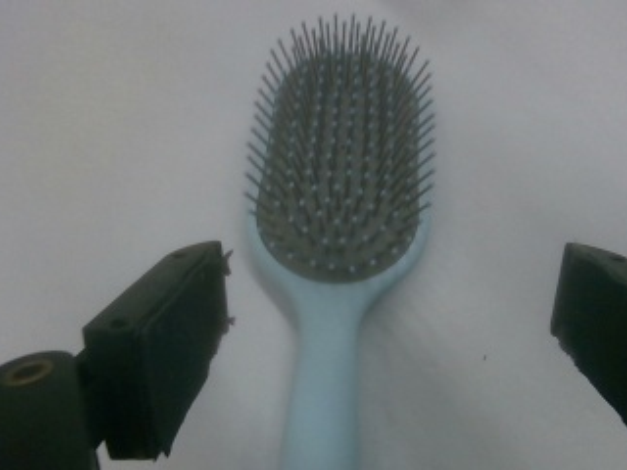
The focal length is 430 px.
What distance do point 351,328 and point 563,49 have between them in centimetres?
17.9

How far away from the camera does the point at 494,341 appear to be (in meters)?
0.158

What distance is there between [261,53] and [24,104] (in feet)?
0.370

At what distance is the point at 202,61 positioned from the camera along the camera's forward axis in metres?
0.214

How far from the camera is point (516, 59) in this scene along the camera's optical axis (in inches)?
8.09

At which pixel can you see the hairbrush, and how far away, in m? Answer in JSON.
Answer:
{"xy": [341, 196], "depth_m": 0.154}

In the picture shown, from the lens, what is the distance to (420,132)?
7.52 inches

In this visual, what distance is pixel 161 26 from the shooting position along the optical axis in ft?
0.734

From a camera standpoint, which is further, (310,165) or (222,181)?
(222,181)

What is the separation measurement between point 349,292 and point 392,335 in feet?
0.084

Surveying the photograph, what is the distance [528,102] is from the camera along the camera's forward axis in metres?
0.196

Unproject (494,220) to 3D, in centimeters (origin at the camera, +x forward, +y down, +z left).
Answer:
(17.5, -0.6, -7.7)

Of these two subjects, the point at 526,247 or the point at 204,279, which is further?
the point at 526,247

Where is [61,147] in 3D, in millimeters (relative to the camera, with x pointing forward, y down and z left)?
(200, -39, 112)

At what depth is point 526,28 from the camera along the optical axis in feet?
0.696

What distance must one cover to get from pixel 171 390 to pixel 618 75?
241mm

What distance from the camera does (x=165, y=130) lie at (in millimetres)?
201

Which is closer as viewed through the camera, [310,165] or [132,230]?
[310,165]
